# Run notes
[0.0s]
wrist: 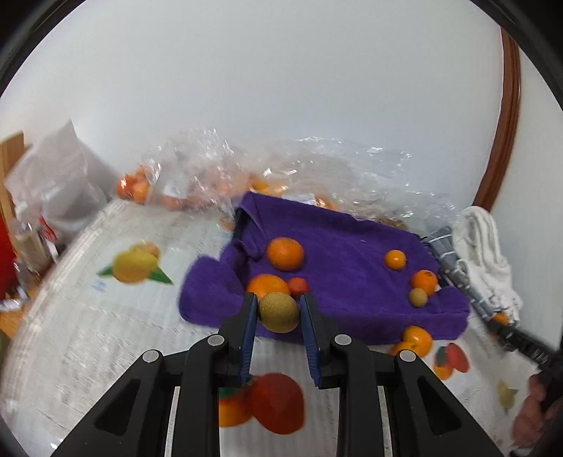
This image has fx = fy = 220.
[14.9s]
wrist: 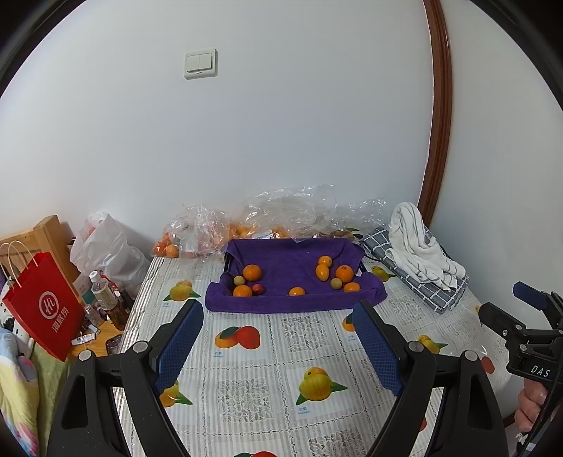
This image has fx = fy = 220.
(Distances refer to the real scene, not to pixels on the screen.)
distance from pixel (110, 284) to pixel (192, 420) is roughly 47.0 centimetres
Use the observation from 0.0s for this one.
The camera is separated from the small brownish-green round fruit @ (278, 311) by 11.1 centimetres.
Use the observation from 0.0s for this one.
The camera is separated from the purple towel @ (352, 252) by 31.0 centimetres.
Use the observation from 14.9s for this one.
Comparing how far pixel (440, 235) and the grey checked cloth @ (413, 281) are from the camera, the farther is pixel (440, 235).
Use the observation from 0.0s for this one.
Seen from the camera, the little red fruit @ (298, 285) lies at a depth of 20.6 centimetres.
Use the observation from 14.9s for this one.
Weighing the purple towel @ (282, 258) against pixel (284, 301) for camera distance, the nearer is pixel (284, 301).
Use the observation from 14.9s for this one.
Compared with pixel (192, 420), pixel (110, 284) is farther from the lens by 26.3 centimetres.
